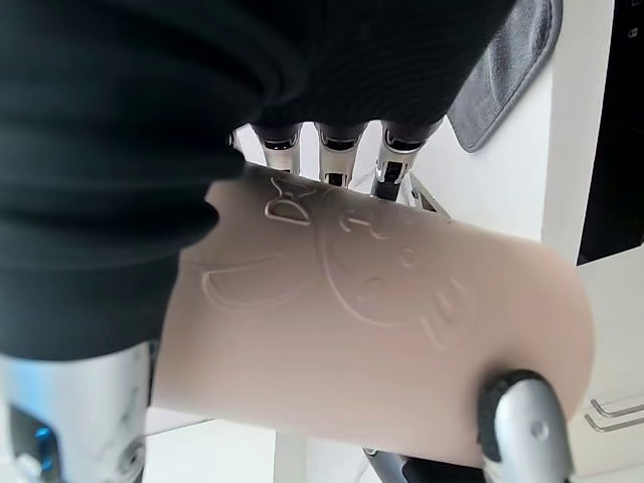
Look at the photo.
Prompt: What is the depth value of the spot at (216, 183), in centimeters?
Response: Approximately 10.0cm

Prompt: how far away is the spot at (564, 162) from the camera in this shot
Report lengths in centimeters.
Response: Approximately 28.0cm

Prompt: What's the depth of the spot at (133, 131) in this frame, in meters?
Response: Approximately 0.044m

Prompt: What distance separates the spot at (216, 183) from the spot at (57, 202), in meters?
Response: Approximately 0.058m

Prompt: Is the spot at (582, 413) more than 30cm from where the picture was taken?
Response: Yes

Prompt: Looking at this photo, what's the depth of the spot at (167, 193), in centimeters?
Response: Approximately 5.2cm

